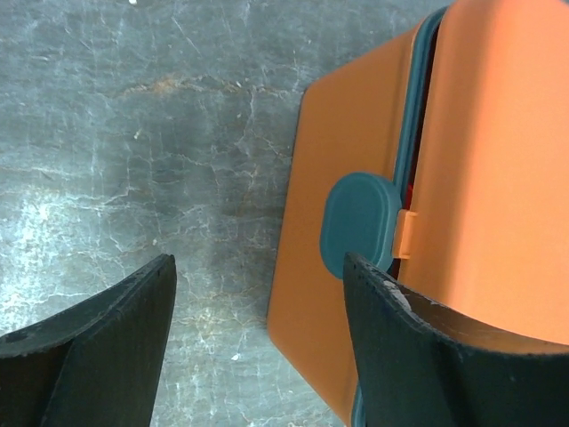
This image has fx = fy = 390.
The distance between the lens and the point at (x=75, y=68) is 228 mm.
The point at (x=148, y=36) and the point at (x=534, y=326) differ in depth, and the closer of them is the point at (x=534, y=326).
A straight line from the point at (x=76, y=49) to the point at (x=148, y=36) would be 45 mm long.
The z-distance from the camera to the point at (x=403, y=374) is 86 mm.
